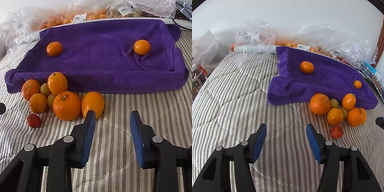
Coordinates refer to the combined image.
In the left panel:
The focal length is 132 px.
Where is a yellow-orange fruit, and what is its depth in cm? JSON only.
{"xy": [93, 103], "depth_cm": 16.9}
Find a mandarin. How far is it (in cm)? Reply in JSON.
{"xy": [54, 49], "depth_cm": 28.4}
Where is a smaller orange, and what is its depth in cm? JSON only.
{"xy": [141, 47], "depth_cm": 24.2}
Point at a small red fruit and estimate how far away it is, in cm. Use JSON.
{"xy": [33, 120], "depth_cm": 17.0}
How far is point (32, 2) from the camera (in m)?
0.43
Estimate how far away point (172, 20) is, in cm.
31.8
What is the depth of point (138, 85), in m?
0.19
